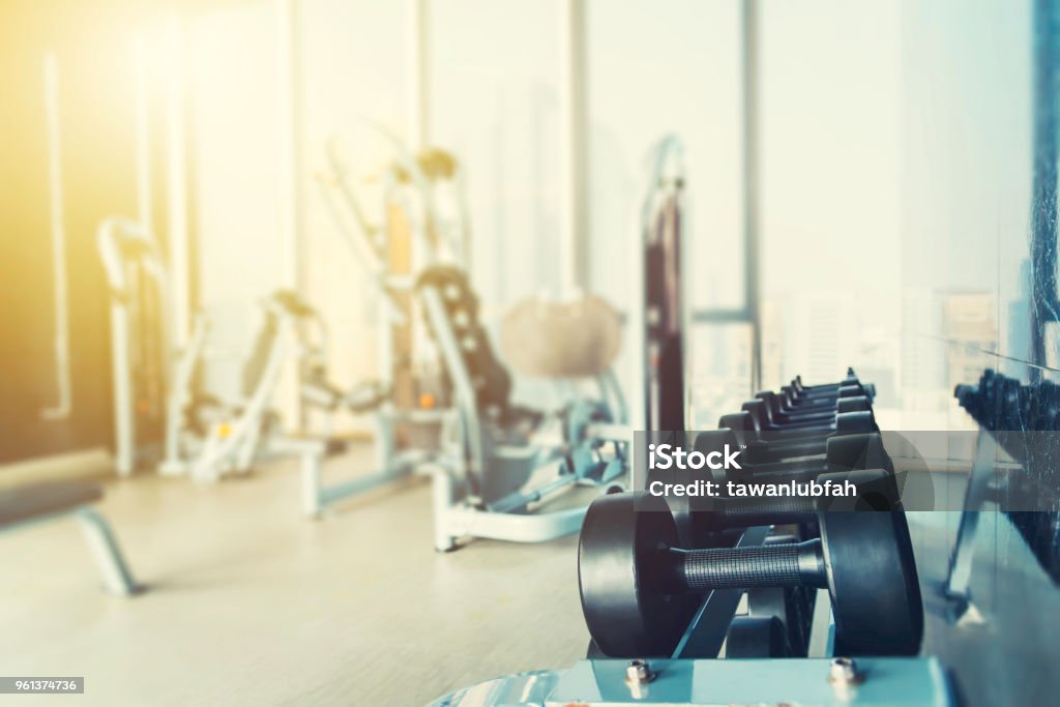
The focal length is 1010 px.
Along whichever side is longest, how long is the knurled grip located at (751, 567)?
[A] 14.1 centimetres
[B] 64.3 centimetres
[C] 137.4 centimetres
[D] 30.1 centimetres
A
what length is the black dumbbell located at (676, 576)
[A] 31.8 centimetres
[B] 10.6 centimetres
[C] 18.3 centimetres
A
How far from the camera would you say the knurled grip located at (751, 567) is?
[A] 95.1 centimetres
[B] 179.5 centimetres
A
